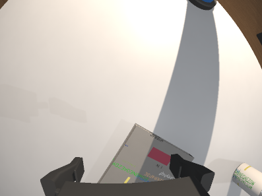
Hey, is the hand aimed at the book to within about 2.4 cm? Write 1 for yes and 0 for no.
0

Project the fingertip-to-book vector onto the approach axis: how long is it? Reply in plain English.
Close to 8.4 cm.

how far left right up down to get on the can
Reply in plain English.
Shift 31.9 cm right and 11.3 cm down.

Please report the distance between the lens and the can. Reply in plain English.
19.9 cm from the camera.

